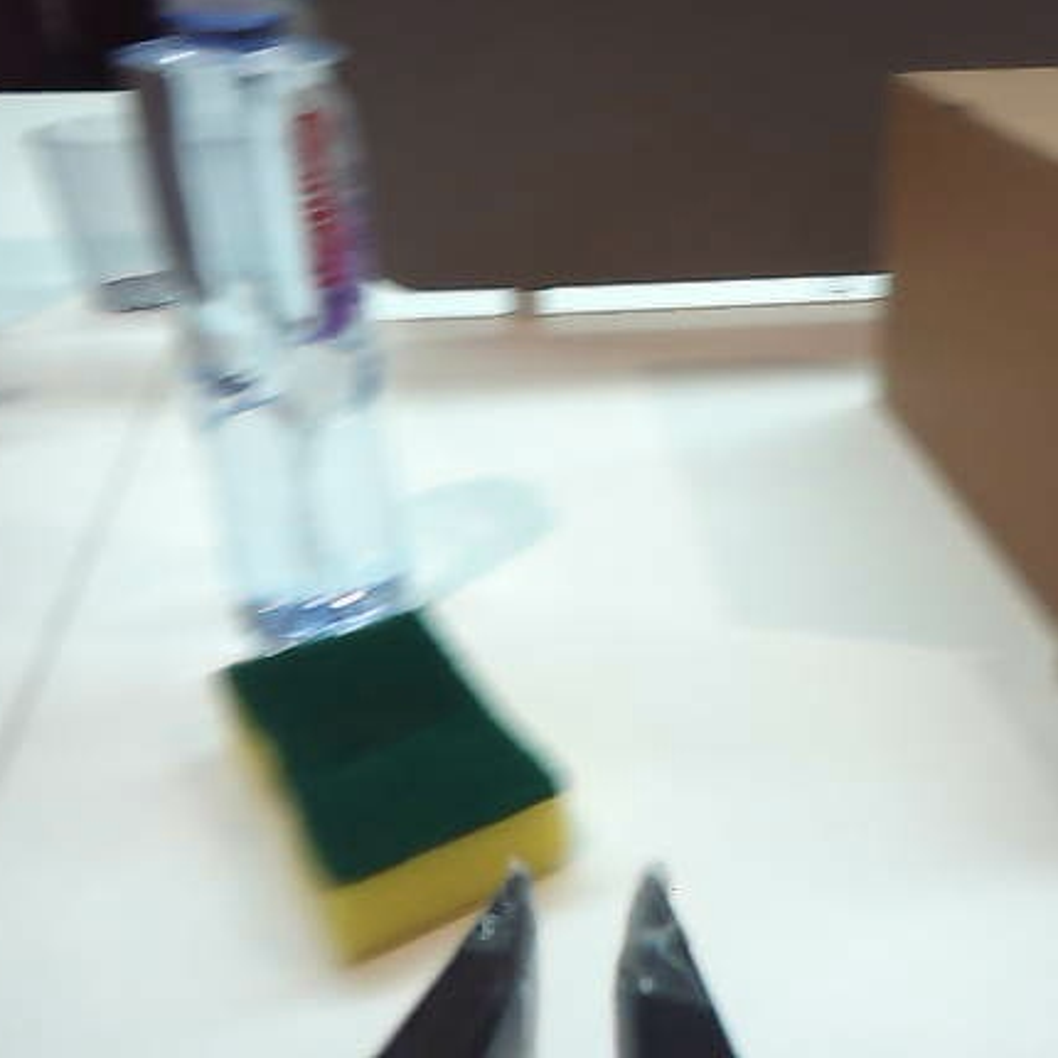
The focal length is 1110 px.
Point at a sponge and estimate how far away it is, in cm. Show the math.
Pixel: (407, 786)
Edges: (294, 813), (499, 724)
Size in the image = √((499 − 294)² + (813 − 724)²) = 223 px
Physical size ≈ 6.2 cm
Distance = focal length × physical size / size in the image = 1110 × 6.2 / 223 = 30.9 cm
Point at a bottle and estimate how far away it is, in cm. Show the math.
Pixel: (254, 158)
Edges: (181, 306), (368, 263)
Size in the image = √((368 − 181)² + (306 − 263)²) = 192 px
Physical size ≈ 5.8 cm
Distance = focal length × physical size / size in the image = 1110 × 5.8 / 192 = 33.5 cm
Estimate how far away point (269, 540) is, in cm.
38.9
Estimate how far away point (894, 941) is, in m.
0.309
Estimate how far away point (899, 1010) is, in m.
0.291
